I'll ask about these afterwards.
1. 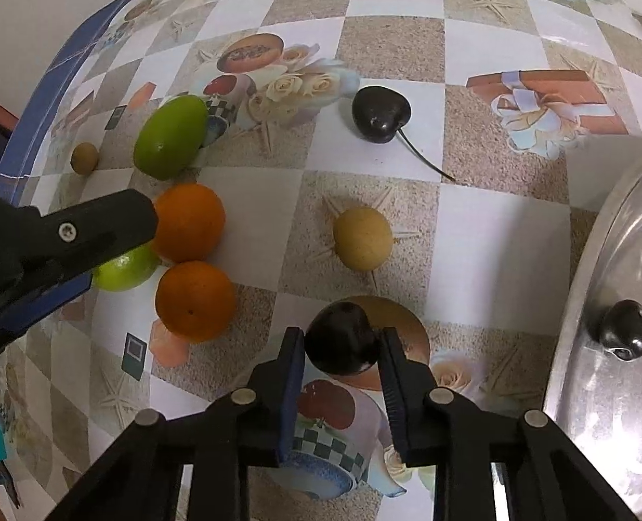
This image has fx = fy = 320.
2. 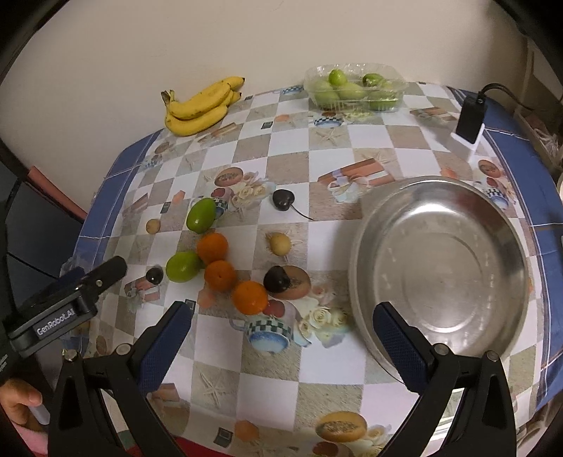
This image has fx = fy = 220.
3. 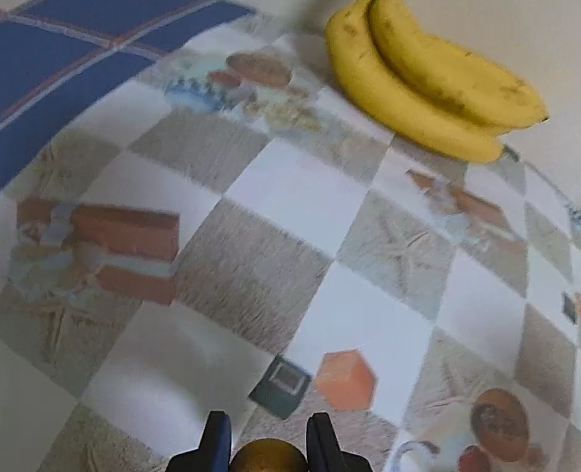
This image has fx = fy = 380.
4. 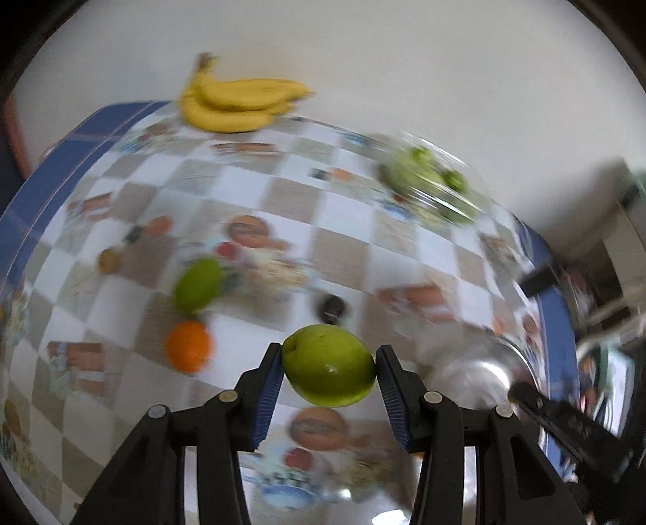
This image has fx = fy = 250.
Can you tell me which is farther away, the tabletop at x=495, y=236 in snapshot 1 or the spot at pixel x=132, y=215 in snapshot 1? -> The tabletop at x=495, y=236 in snapshot 1
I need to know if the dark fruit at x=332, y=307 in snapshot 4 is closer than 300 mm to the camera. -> Yes
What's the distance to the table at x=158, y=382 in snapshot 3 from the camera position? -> 143 mm
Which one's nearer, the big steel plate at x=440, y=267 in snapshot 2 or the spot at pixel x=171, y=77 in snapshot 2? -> The big steel plate at x=440, y=267 in snapshot 2
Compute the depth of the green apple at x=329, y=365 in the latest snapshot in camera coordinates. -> 100 mm
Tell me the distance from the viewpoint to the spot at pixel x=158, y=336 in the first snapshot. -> 160 mm
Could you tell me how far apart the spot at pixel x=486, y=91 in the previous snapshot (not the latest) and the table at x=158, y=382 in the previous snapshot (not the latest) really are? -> 298 mm
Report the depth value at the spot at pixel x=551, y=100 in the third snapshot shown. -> 299 mm
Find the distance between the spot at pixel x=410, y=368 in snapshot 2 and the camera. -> 63 mm
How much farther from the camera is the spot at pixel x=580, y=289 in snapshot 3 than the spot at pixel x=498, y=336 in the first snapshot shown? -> 150 mm
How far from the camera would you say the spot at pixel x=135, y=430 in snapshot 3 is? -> 129 mm
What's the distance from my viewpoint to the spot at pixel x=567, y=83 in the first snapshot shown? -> 125 mm
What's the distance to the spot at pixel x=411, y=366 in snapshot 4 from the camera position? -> 231 mm
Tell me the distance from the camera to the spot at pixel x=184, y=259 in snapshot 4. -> 217 mm
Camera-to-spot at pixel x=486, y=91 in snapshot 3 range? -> 257 mm
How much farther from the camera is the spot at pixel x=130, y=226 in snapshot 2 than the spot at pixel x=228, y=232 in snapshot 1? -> 218 mm
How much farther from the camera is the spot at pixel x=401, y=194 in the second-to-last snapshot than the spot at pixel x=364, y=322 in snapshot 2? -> 75 mm
